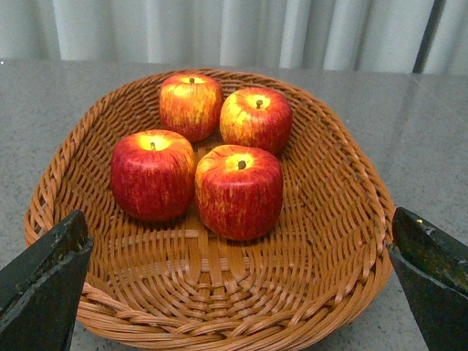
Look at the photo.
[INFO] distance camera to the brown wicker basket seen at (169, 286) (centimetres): 24
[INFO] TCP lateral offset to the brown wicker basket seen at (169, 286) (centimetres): left 3
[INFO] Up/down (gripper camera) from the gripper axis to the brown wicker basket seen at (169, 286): down
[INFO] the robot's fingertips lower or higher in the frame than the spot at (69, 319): higher
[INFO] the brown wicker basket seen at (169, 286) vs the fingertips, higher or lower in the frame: lower
